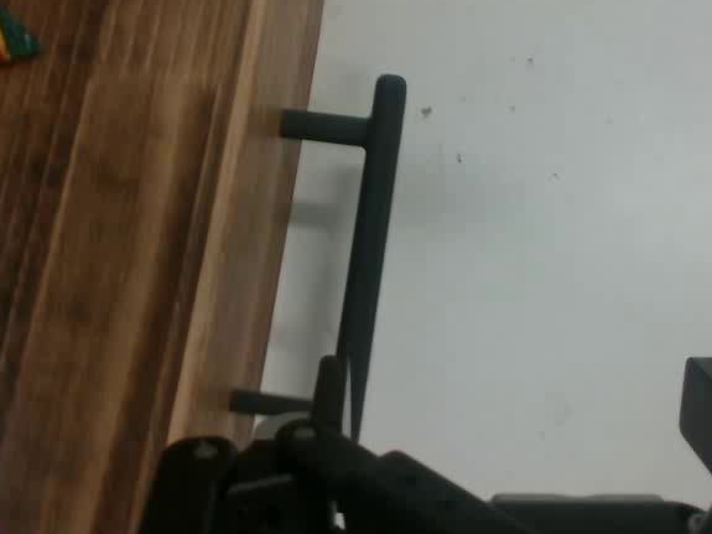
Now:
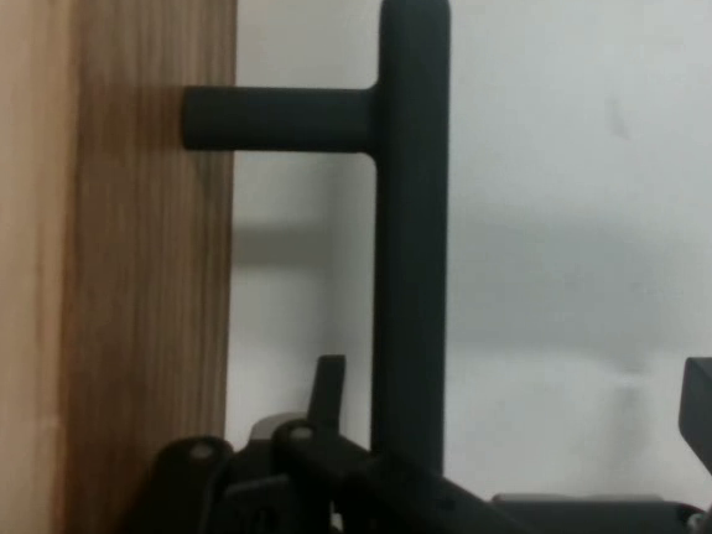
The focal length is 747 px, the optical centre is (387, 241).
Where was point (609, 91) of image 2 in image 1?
out of view
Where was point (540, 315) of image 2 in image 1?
[696, 294]
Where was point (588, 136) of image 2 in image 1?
out of view
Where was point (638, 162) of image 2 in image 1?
out of view
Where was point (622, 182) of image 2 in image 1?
out of view
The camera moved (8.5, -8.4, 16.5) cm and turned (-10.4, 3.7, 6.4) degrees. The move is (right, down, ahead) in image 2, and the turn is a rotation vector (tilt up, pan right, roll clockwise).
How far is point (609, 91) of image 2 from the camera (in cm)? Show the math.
Same point in image 1: out of view, so can't triangulate
Depth by eye: about 23.4 cm
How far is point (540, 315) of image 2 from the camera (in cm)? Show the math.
Same point in image 1: (696, 294)
Lens distortion: small
Corrected for the turn = (696, 294) rotated by (10.4, -3.7, -6.4) degrees = (639, 127)
Parallax in y = 127 - 315 = -188 px
Pixels from centre = 127 - 241 = -114 px
Depth = (focal length * move down - pixels from centre * move ahead) / parallax = (747 * (-8.4) - (-114) * 16.5) / (-188) = (-6274.8 - (-1881)) / (-188) = -4393.8 / (-188) = 23.4 cm
